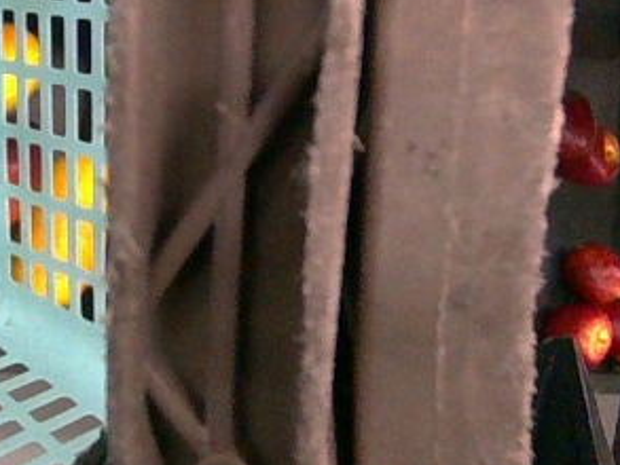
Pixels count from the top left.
Going by depth from the camera, is the spot at pixel (47, 210) the nearer one relative to the spot at pixel (117, 119)?
no
how far the spot at pixel (89, 248) from the spot at pixel (37, 273)
Answer in metres. Tell me briefly.
Best guess: 0.034 m.
What's the camera depth reading for the spot at pixel (89, 248)? Answer in metres. Tell me briefly.
Estimated at 0.341 m.
Give me the range from the camera to the spot at pixel (39, 368). Answer in metres. Tell me briefly.
Looks like 0.337 m.
How far from the camera would you say the spot at pixel (37, 273) is? Answer in metres. Tell me briefly.
Maybe 0.357 m.
Find the depth of the spot at pixel (20, 140). Answer in metres. Tell me briefly.
Maybe 0.338 m.
What distance is the spot at pixel (39, 398) from the camera at? Answer in metres. Tell me briefly.
The spot at pixel (39, 398) sits about 0.321 m away.
What's the 3D distance the spot at pixel (39, 368) to the spot at pixel (117, 119)? Answer in metres. Tell me briefly.
They're about 0.286 m apart.
